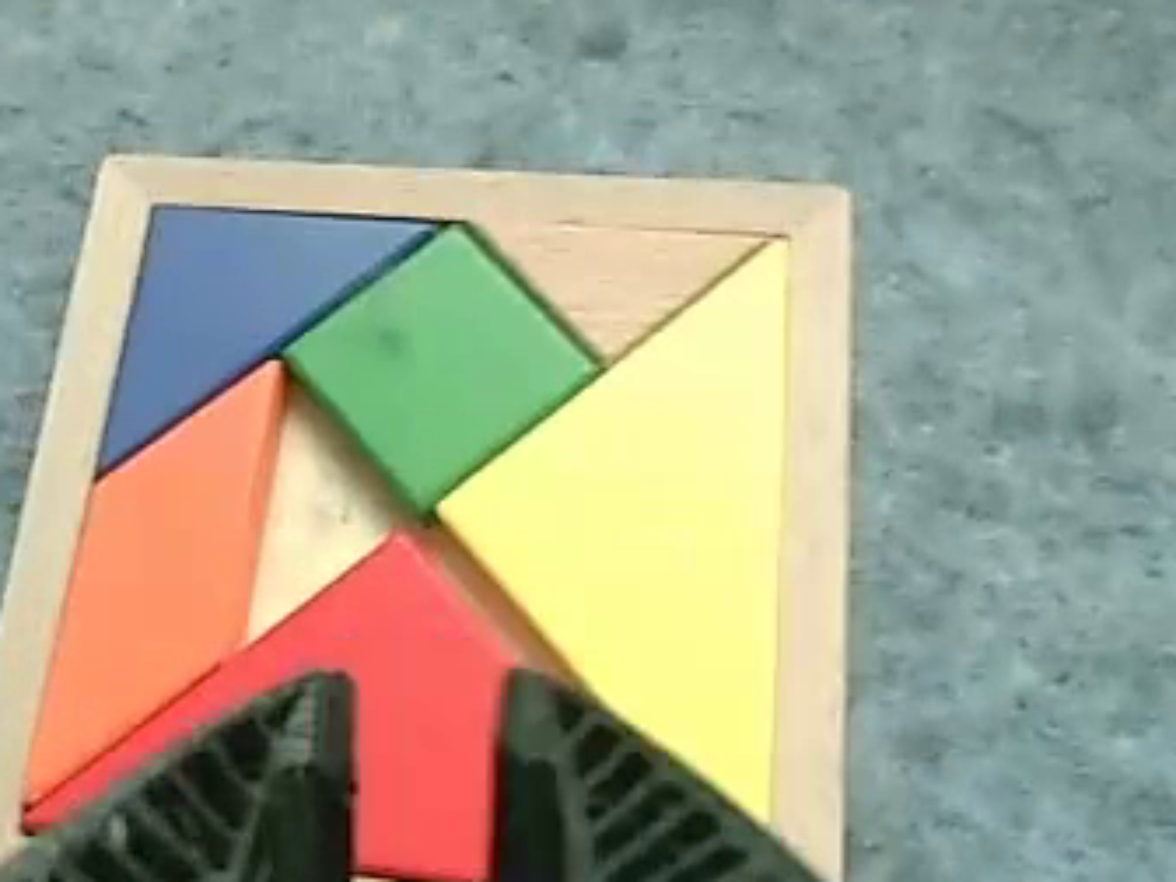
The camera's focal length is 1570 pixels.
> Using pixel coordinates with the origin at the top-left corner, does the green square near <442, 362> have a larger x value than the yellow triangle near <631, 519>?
no
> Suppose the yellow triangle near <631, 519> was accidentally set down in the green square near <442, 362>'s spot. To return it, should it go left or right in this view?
right
